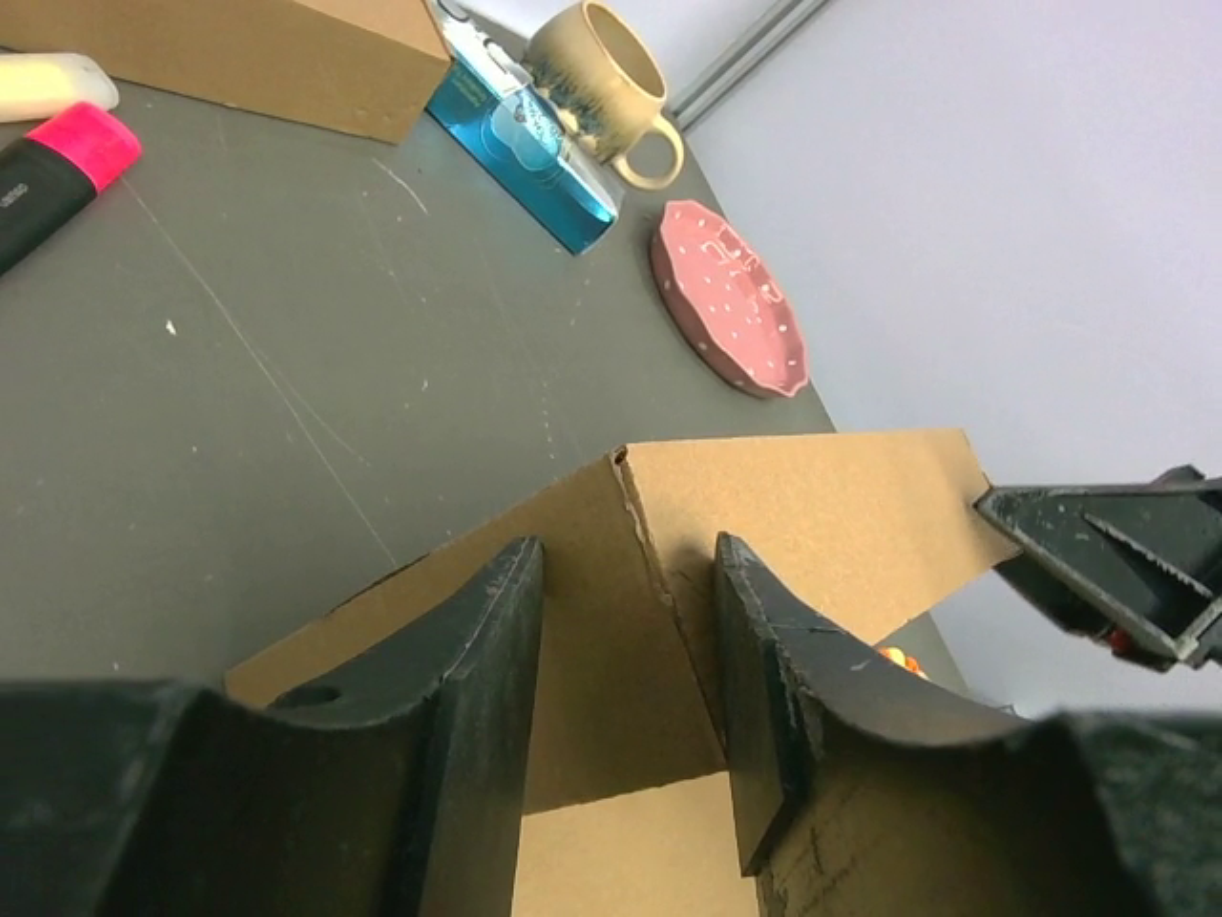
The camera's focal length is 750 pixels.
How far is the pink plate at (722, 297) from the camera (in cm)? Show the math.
True size ≈ 18.8 cm
Edge pixels: (664, 210), (788, 396)
Size in the image = √((788 - 664)² + (396 - 210)²) = 224 px
Depth = focal length · true size / size in the image = 750 · 18.8 / 224 = 62.9 cm
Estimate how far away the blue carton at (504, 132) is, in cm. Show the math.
True size ≈ 5.7 cm
Edge pixels: (477, 160), (539, 98)
Size in the image = √((539 - 477)² + (160 - 98)²) = 88 px
Depth = focal length · true size / size in the image = 750 · 5.7 / 88 = 48.6 cm
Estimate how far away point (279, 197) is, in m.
0.35
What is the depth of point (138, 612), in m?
0.23
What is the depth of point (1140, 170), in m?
0.61
